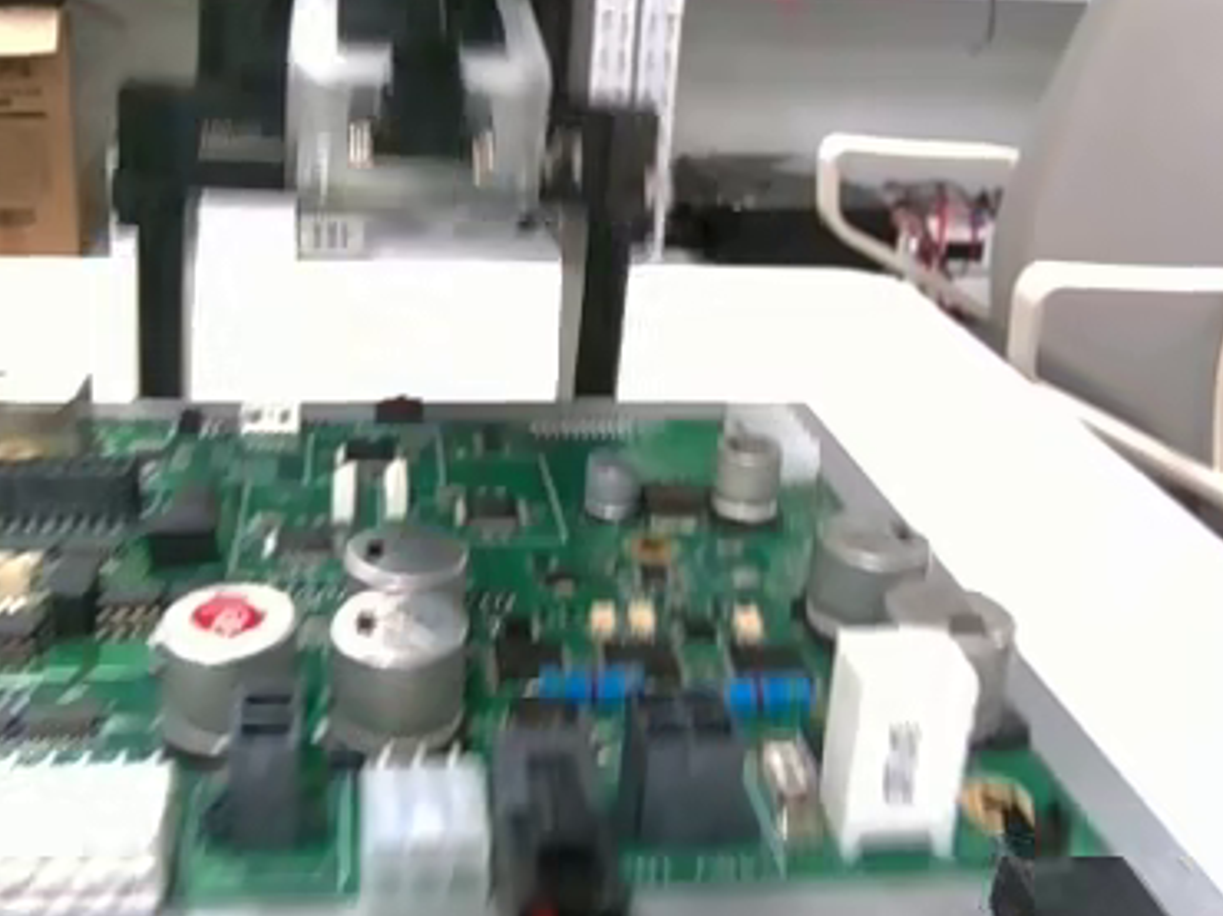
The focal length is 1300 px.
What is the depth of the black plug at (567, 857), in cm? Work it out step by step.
Actual size ≈ 1.5 cm
Endpoints: (492, 862), (618, 854)
Size in the image = √((618 - 492)² + (862 - 854)²) = 126 px
Distance from the camera = focal length × actual size / size in the image = 1300 × 1.5 / 126 = 15.5 cm
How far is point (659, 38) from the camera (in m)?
2.378
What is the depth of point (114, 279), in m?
0.870
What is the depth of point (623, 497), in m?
0.248
